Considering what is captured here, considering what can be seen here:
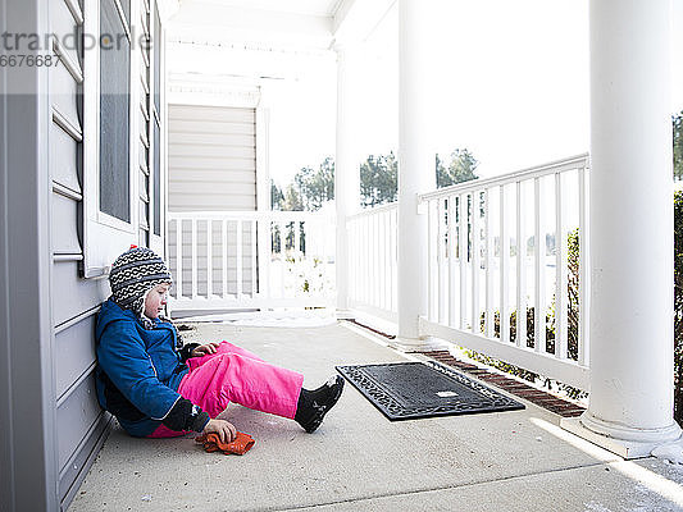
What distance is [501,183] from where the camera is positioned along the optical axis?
2.74 meters

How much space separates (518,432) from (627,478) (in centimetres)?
45

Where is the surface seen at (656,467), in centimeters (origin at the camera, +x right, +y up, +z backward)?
(96, -65, -160)

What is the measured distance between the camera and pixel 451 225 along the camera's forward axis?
11.1 ft

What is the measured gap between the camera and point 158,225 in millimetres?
4219

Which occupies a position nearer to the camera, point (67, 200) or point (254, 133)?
point (67, 200)

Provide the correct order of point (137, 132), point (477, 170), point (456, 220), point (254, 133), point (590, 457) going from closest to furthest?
1. point (590, 457)
2. point (137, 132)
3. point (456, 220)
4. point (254, 133)
5. point (477, 170)

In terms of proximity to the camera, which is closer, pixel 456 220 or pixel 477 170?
pixel 456 220

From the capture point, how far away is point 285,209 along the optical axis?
390 inches

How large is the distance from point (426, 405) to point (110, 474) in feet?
4.11

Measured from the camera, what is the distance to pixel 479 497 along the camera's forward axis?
4.73ft

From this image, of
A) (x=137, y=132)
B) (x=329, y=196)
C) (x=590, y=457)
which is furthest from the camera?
(x=329, y=196)

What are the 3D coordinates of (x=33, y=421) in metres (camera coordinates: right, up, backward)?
(-0.68, -0.37, -1.19)

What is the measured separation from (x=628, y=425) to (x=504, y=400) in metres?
0.64

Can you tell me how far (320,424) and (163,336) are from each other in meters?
0.68

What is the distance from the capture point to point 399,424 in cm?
208

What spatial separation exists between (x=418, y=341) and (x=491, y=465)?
6.57 ft

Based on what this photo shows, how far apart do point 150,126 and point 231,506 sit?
286cm

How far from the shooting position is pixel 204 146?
23.2 feet

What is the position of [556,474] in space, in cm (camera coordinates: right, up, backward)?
(65, -66, -158)

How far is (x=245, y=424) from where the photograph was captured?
2083 mm

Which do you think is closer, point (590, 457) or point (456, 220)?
point (590, 457)

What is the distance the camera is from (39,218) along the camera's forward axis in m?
1.18
